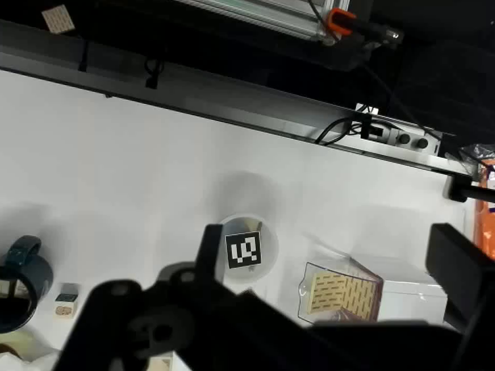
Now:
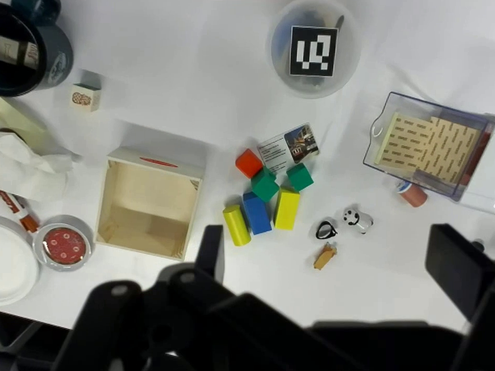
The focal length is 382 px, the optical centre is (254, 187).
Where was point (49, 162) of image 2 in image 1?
[39, 367]
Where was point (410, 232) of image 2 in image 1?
hidden
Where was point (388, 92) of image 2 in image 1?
[307, 252]
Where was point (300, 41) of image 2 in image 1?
[233, 245]
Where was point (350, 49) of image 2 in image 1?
[271, 242]
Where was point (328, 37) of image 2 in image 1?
[252, 238]
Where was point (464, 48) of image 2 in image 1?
[355, 212]
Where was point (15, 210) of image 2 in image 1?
out of view
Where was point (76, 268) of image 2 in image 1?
out of view
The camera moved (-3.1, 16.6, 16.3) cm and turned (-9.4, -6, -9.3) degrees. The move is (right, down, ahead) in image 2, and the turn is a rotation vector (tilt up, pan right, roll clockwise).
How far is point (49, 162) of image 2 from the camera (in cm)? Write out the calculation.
Same point in image 1: (39, 367)
Lens distortion: small
Corrected for the turn = (39, 367) rotated by (9.4, 6, 9.3) degrees = (80, 259)
Disparity in y = 259 - 162 = 97 px
Pixels from centre = 259 - 187 = 72 px
Depth = (focal length × move down - pixels from centre × move ahead) / disparity = (382 × 16.6 - 72 × 16.3) / 97 = (6341.2 - 1173.6) / 97 = 5167.6 / 97 = 53.3 cm
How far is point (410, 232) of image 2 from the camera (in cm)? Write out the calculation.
Same point in image 1: hidden, so can't triangulate
Depth ≈ 63.9 cm
